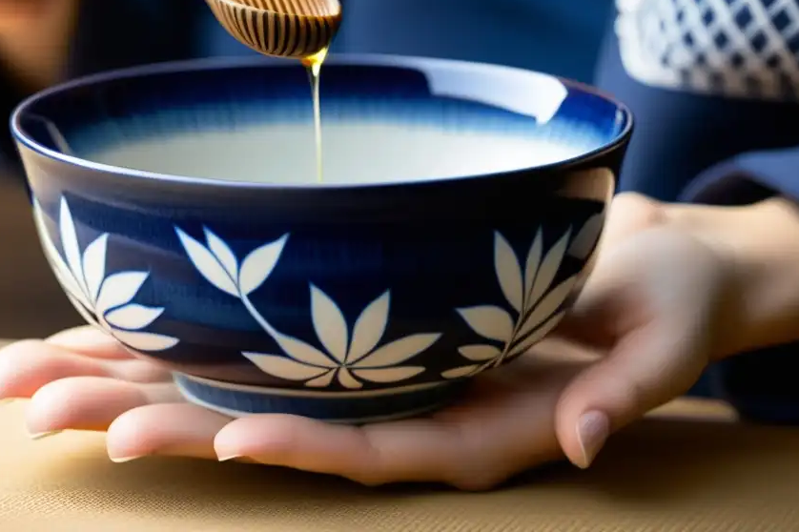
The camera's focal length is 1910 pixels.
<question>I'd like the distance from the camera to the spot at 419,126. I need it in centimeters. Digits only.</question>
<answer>53.6</answer>
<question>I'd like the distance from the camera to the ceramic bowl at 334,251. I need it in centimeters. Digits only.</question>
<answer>40.7</answer>
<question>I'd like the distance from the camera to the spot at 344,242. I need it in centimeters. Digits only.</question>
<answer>40.6</answer>
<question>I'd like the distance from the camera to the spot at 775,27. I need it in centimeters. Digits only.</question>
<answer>58.5</answer>
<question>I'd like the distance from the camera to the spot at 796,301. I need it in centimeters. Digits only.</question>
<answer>49.7</answer>
